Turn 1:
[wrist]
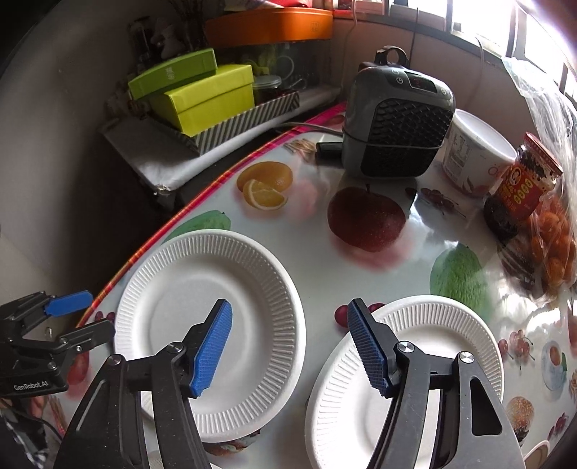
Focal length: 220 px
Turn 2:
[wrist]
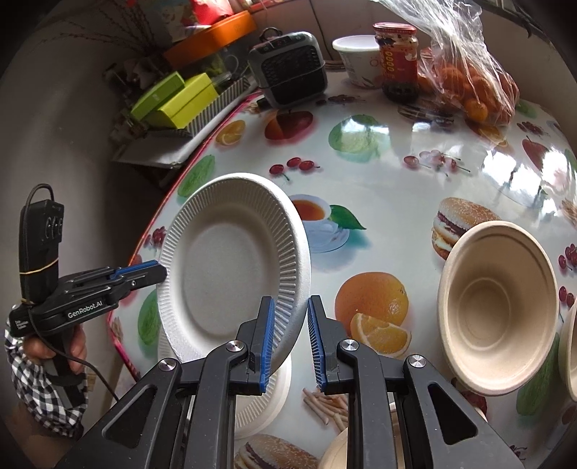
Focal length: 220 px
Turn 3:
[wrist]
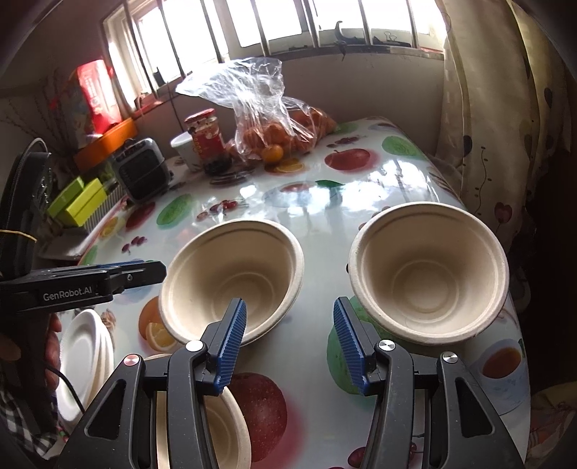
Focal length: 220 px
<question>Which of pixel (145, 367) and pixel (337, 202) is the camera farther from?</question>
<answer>pixel (337, 202)</answer>
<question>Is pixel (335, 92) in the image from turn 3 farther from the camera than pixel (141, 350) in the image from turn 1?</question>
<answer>yes</answer>
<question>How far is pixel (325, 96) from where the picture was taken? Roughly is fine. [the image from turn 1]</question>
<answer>~43 cm</answer>
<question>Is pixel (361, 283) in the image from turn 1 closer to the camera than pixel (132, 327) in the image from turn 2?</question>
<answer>yes</answer>
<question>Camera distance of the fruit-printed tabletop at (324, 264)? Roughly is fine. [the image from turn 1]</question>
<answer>~19 cm</answer>
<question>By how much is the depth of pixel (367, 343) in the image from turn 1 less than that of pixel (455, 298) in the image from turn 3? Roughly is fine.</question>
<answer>6 cm</answer>
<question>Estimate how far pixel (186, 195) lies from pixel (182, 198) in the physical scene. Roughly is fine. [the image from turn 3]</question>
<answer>~1 cm</answer>
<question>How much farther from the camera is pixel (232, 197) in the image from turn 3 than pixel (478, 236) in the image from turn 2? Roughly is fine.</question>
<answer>23 cm</answer>
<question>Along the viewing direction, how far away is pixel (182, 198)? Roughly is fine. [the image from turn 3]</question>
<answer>~40 cm</answer>
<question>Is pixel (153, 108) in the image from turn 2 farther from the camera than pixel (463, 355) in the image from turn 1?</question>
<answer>yes</answer>
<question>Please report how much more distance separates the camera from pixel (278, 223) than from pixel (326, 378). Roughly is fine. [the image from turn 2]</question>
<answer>~8 cm</answer>
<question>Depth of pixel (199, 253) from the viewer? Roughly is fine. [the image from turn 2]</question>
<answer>~19 cm</answer>
